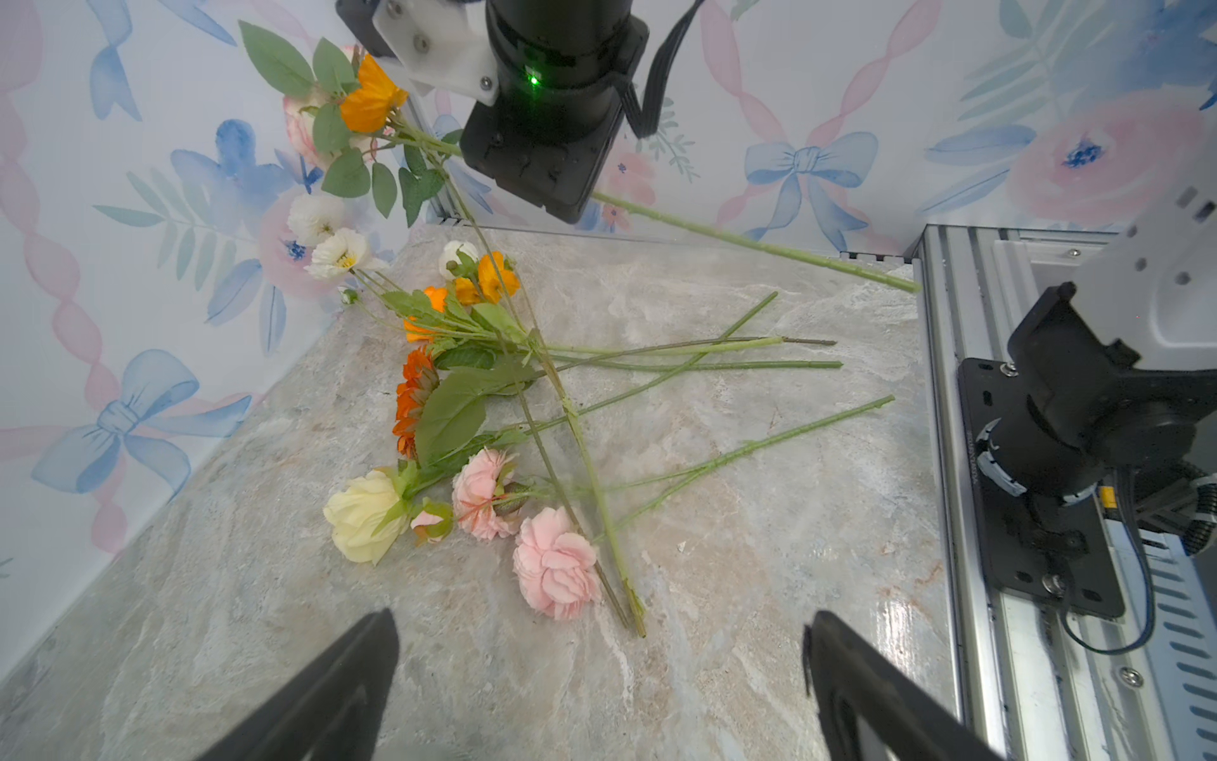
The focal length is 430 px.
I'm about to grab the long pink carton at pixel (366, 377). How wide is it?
not in frame
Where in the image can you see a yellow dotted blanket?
not in this picture
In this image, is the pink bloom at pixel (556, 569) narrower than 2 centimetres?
nope
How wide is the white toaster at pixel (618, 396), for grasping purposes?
not in view
